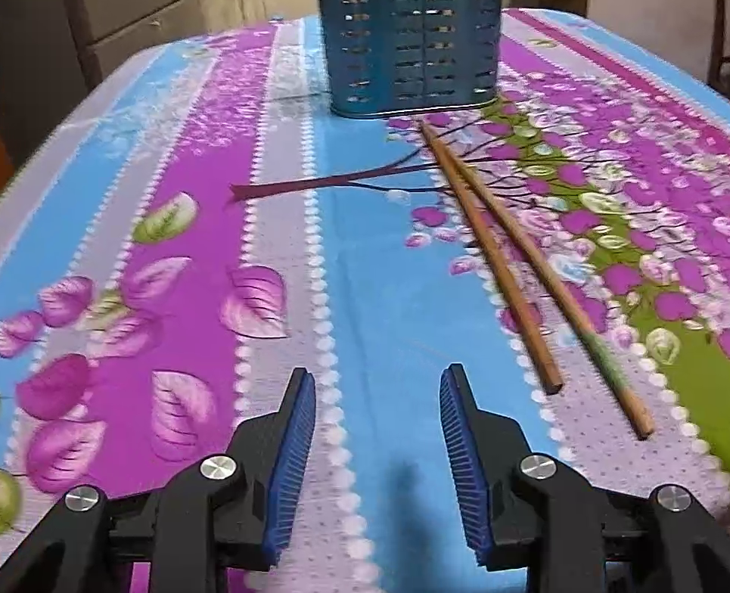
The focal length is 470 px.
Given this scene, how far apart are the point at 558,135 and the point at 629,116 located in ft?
0.31

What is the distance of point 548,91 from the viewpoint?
38.6 centimetres

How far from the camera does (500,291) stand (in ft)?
0.70

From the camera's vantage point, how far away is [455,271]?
0.735ft

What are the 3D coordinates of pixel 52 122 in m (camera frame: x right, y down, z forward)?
(-0.689, -0.362, 0.799)

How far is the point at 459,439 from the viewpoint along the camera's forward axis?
0.10 m

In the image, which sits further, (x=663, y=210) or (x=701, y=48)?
(x=701, y=48)

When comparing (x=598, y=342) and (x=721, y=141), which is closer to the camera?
(x=598, y=342)

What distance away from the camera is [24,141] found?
2.667 ft

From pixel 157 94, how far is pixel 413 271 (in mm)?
416

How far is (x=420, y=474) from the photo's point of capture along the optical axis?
154 millimetres

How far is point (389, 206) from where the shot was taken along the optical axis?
0.27 meters

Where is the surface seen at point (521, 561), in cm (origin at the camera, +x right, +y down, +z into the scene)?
(2.6, 4.6, 6.7)

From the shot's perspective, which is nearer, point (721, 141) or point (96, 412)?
point (96, 412)

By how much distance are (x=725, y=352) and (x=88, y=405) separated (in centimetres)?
29.5

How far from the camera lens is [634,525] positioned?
6.4cm

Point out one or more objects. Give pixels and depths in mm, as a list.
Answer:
- floral purple-blue tablecloth [196, 226]: 268 mm
- blue perforated metal utensil holder [413, 29]: 306 mm
